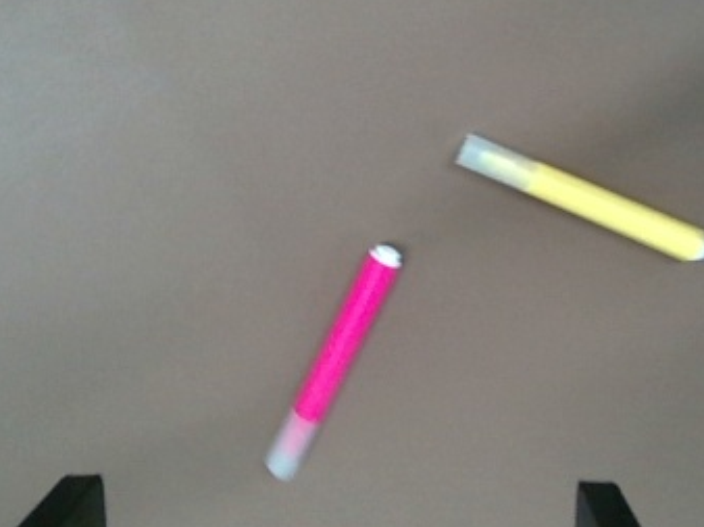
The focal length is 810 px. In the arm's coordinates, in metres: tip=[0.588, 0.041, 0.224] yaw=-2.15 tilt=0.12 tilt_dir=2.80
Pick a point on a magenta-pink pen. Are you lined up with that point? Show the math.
Magenta-pink pen: at (361, 307)
Going straight down, the gripper lands at: (360, 219)
Offset right in the image ≈ -0.001 m
Offset up in the image ≈ -0.042 m
Image right, in the arm's axes = (cos(yaw), sin(yaw)) = (cos(-2.15), sin(-2.15)) = (-0.547, -0.837)
Image up, in the arm's axes = (-sin(yaw), cos(yaw)) = (0.837, -0.547)
Move = offset right * image right + offset up * image up = -0.001 * (-0.547, -0.837) + (-0.042) * (0.837, -0.547) = (-0.035, 0.024) m
Goal = tip + move = (0.588, 0.041) + (-0.035, 0.024) = (0.553, 0.065) m
Length of the move = sqrt((-0.035)^2 + 0.024^2) = 0.042 m
Lined up (within 0.02 m)? 0.042 >= 0.02, so no
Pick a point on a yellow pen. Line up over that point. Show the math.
Yellow pen: at (680, 240)
Going straight down, the gripper lands at: (360, 219)
Offset right in the image ≈ 0.156 m
Offset up in the image ≈ -0.012 m
Image right, in the arm's axes = (cos(yaw), sin(yaw)) = (cos(-2.15), sin(-2.15)) = (-0.547, -0.837)
Image up, in the arm's axes = (-sin(yaw), cos(yaw)) = (0.837, -0.547)
Move = offset right * image right + offset up * image up = 0.156 * (-0.547, -0.837) + (-0.012) * (0.837, -0.547) = (-0.095, -0.124) m
Goal = tip + move = (0.588, 0.041) + (-0.095, -0.124) = (0.493, -0.083) m
Length of the move = sqrt((-0.095)^2 + (-0.124)^2) = 0.156 m
Lined up already (within 0.02 m)? 0.156 >= 0.02, so no
